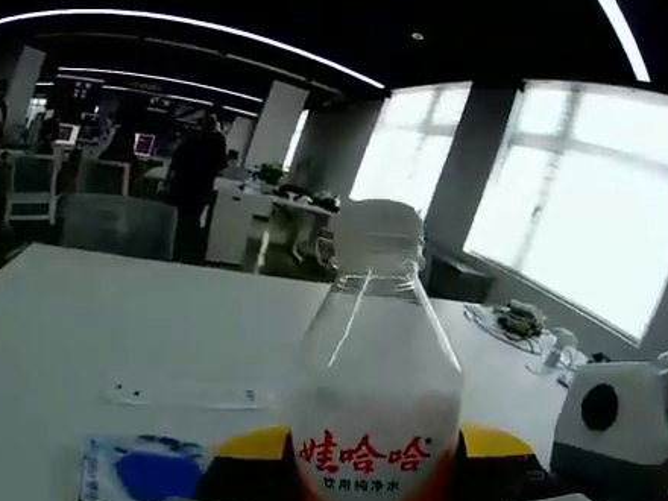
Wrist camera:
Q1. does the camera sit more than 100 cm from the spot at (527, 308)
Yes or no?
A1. Yes.

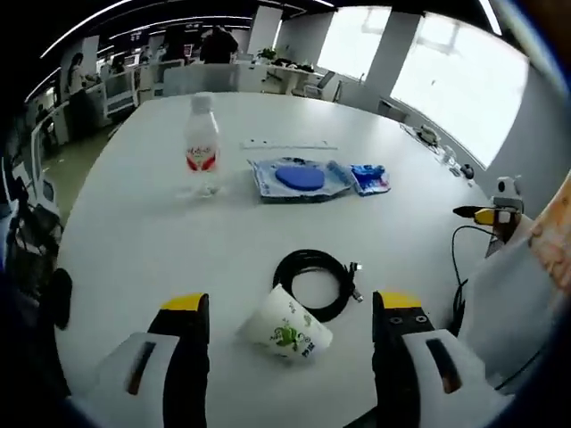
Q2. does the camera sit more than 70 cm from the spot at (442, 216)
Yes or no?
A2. No.

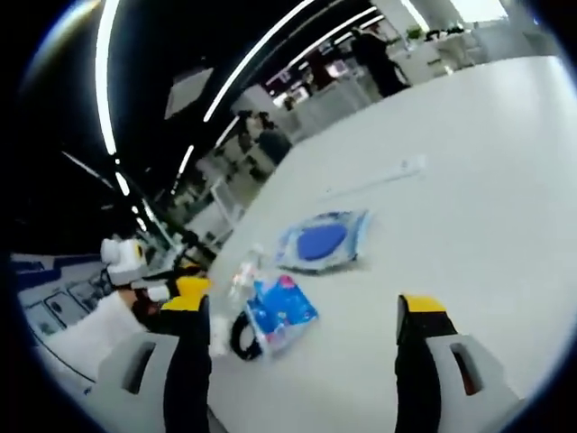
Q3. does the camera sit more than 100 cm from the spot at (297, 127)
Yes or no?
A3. Yes.

